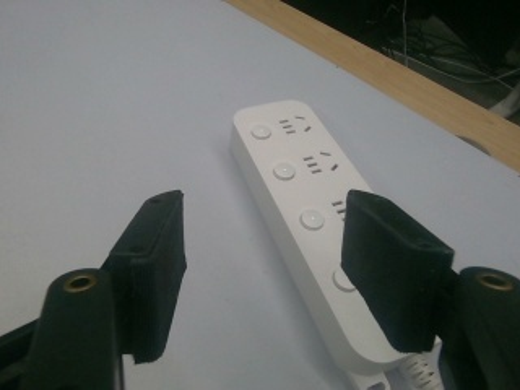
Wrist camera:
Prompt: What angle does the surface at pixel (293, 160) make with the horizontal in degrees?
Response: roughly 4°

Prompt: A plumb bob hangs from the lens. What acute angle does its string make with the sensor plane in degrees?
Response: roughly 52°

